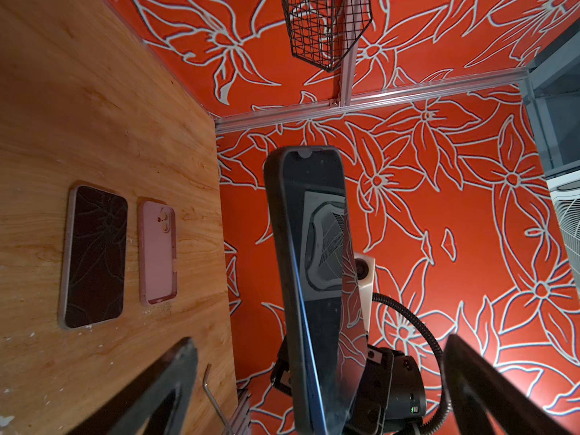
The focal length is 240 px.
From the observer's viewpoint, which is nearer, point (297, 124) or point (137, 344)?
point (137, 344)

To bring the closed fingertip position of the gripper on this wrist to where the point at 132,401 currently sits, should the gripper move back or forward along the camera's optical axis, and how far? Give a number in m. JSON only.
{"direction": "back", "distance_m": 0.026}

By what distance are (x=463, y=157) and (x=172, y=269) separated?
78.9 cm

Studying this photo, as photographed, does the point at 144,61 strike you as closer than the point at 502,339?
Yes

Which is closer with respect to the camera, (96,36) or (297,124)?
(96,36)

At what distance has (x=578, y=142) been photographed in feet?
6.136

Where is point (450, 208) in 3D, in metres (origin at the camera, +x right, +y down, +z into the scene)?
(0.466, -0.023, 0.661)

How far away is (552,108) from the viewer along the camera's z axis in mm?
1945

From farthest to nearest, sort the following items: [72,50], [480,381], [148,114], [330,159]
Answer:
[148,114] → [72,50] → [330,159] → [480,381]

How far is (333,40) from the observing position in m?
0.500

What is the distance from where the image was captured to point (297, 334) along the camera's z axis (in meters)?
0.118

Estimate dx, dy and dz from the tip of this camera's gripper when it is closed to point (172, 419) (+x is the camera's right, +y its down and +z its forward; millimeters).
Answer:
(-48, 14, -9)

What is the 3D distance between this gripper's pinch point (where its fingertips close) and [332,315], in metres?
0.045

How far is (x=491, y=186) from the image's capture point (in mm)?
646

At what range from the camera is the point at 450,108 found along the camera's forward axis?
0.690 meters

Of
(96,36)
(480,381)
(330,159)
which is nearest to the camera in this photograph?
(480,381)

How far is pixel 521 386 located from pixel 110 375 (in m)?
0.893

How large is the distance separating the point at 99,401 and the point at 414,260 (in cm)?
67.7

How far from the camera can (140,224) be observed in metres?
0.394

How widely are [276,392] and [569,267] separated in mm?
868

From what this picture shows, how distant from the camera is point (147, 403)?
0.074 metres

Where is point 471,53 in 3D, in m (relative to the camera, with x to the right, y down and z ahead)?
(0.474, -0.401, 0.574)

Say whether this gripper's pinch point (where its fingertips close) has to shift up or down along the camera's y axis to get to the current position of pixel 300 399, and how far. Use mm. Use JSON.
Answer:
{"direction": "down", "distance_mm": 38}

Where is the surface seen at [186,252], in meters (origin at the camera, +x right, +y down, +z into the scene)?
(-0.199, 0.063, 0.506)

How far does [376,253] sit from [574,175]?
1.922 m

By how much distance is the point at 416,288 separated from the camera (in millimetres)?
656

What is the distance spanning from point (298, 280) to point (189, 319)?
1.466 feet
